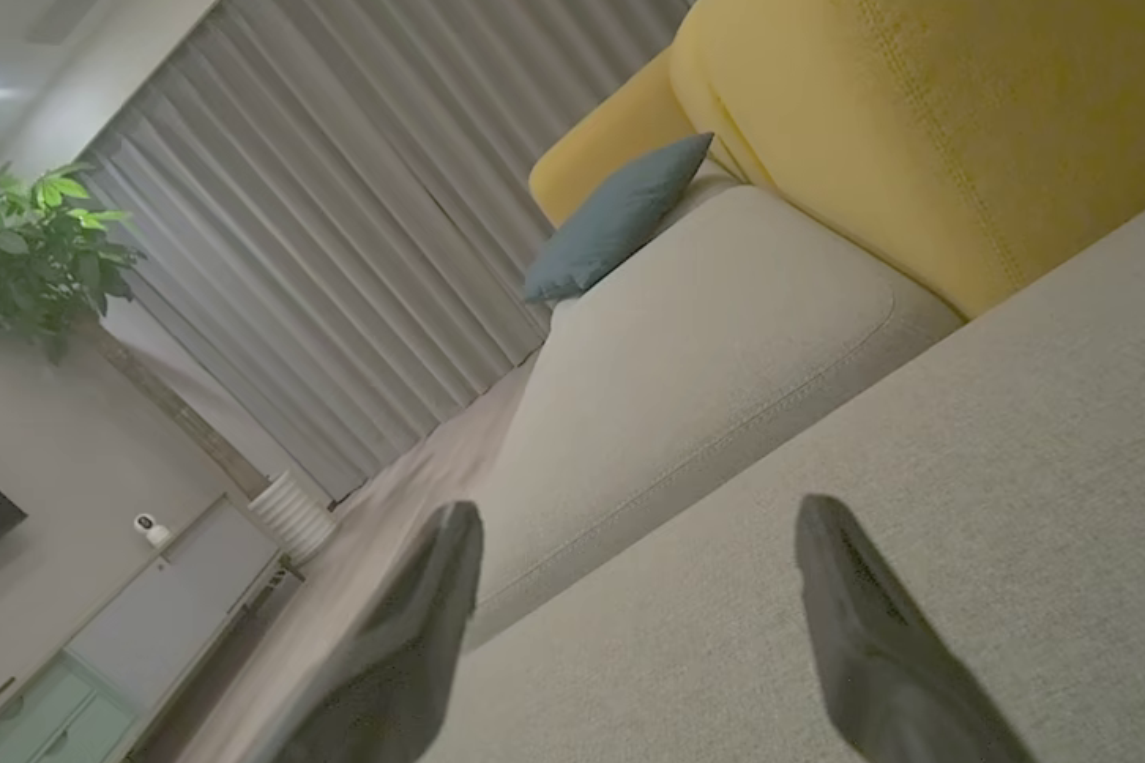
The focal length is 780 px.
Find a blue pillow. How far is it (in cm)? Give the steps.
Position in the image: (636, 196)
Edges: (534, 301), (702, 134)
Span in the image = sqrt((702 - 534)^2 + (301 - 134)^2) = 237 px
Real span: about 53.8 cm
Depth = focal length * real span / span in the image = 780 * 53.8 / 237 = 177.1 cm
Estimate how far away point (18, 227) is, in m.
3.00
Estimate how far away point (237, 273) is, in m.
3.85
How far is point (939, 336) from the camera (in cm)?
64.2
